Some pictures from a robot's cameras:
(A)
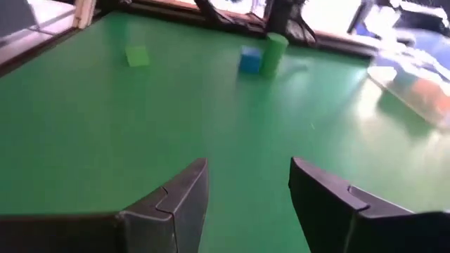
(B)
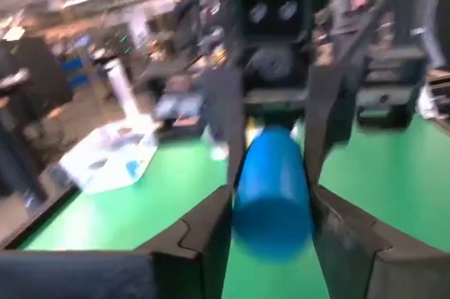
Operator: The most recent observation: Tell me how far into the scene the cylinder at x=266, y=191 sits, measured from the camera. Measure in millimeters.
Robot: Approx. 89 millimeters.
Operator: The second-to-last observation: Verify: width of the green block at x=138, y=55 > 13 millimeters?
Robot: Yes.
